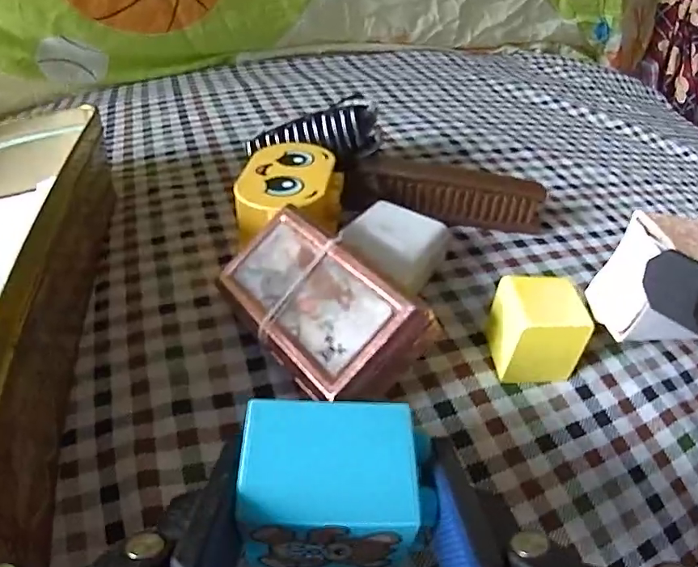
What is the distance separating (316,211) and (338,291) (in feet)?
0.17

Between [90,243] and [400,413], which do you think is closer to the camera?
[400,413]

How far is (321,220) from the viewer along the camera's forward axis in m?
0.20

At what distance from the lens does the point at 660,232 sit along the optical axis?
127 mm

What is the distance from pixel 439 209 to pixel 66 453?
0.19 m

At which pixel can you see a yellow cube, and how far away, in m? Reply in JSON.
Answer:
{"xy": [538, 328], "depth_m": 0.149}

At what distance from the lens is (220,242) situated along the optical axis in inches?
8.56

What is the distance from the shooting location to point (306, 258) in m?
0.16

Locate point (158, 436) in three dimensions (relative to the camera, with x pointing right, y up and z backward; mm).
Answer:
(-58, -46, -137)

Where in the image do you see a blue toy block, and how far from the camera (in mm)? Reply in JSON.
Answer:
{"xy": [327, 482], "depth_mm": 95}

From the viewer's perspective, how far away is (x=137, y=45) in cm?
36.6

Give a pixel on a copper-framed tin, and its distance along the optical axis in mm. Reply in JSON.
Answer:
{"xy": [327, 308], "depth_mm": 152}

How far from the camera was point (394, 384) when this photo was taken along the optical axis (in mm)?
150

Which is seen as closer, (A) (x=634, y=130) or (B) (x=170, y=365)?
(B) (x=170, y=365)

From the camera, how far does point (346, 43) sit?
0.46 m

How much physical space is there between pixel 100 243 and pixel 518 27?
53.3cm

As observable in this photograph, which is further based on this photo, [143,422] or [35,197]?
[35,197]

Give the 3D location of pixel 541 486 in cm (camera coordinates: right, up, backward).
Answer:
(5.9, -6.1, -13.4)

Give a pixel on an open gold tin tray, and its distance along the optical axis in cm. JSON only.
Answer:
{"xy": [28, 292], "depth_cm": 12.4}

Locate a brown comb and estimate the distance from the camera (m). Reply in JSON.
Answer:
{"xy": [457, 195], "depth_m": 0.232}

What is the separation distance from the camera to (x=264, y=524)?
0.09m

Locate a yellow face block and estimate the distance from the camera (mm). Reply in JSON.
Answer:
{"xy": [283, 187], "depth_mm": 197}

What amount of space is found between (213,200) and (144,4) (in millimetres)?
233
